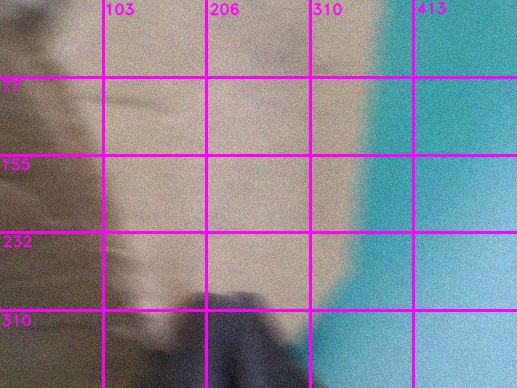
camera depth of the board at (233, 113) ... 0.118 m
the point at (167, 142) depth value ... 0.097 m
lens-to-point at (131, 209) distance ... 0.089 m
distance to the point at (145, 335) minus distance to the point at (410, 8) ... -0.351 m
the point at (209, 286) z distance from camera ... 0.126 m
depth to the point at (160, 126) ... 0.093 m
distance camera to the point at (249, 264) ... 0.146 m
